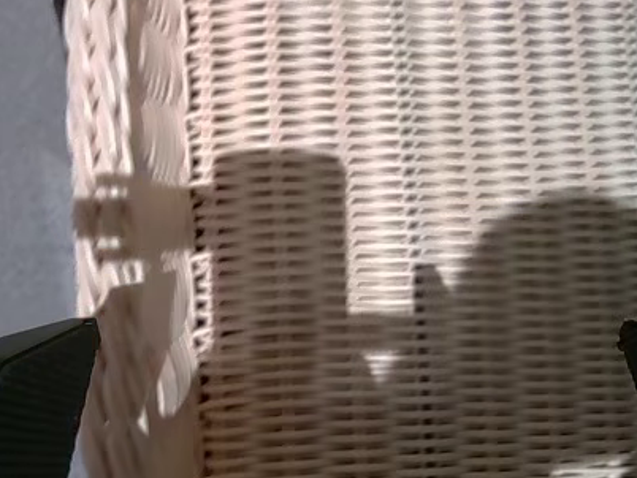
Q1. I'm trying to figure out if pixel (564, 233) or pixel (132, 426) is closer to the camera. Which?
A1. pixel (132, 426)

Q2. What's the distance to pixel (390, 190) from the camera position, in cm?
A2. approx. 23.3 centimeters

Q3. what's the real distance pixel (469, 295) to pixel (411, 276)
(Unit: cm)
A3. approx. 2.4 centimeters

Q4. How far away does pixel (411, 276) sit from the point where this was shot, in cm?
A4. approx. 23.2 centimeters

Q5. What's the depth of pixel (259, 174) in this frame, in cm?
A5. approx. 22.2 centimeters

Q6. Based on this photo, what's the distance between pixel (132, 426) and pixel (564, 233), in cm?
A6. approx. 17.7 centimeters

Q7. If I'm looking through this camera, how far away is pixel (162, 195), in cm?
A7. approx. 18.8 centimeters

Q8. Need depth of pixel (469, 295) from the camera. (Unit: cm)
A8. approx. 23.6 centimeters

